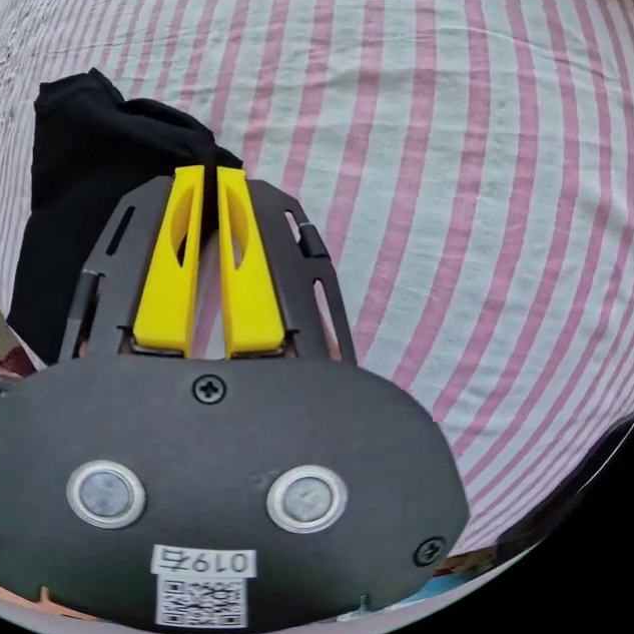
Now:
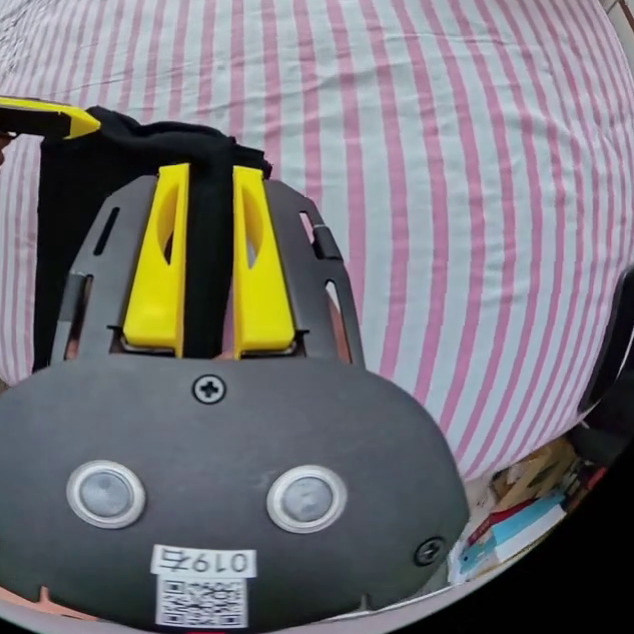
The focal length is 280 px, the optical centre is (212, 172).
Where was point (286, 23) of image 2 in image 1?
out of view
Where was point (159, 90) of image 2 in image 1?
[153, 60]
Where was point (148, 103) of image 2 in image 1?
[140, 74]
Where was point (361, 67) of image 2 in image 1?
[393, 65]
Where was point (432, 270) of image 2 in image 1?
[397, 370]
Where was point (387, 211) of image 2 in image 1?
[366, 279]
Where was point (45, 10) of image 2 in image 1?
out of view
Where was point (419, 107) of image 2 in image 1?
[463, 143]
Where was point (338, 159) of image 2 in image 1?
[324, 190]
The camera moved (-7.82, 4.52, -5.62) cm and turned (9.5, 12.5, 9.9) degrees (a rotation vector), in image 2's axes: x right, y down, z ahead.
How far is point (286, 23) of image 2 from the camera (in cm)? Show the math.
Match in image 1: out of view, so can't triangulate
Estimated depth ~ 29.0 cm
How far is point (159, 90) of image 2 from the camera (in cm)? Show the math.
Match in image 1: (153, 60)
Lens distortion: too large to triangulate
Estimated depth ~ 33.5 cm
